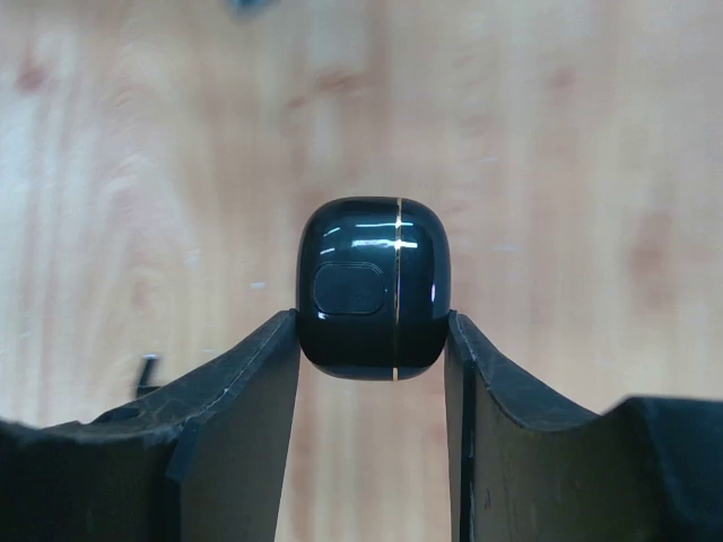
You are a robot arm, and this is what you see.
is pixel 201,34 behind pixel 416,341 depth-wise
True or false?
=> True
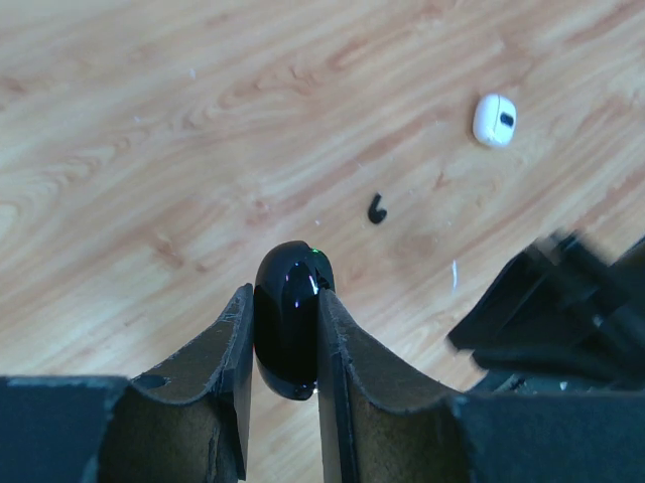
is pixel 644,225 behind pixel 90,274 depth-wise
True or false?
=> True
